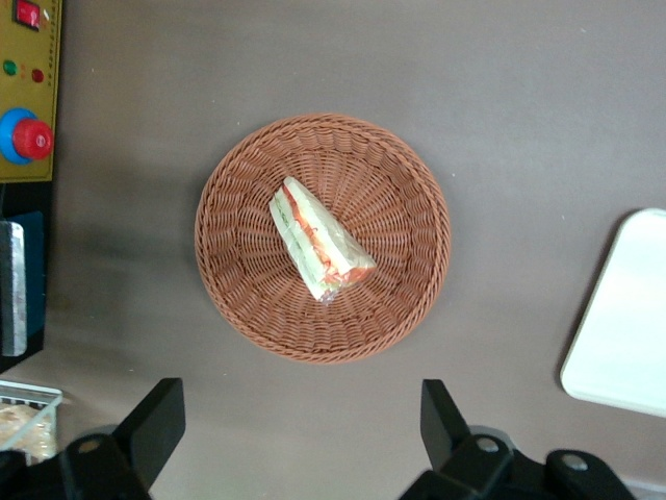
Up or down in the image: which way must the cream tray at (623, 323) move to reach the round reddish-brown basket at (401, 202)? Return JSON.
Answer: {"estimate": "up"}
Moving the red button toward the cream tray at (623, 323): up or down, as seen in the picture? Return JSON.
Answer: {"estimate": "down"}
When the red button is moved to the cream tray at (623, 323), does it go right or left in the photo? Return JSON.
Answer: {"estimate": "right"}
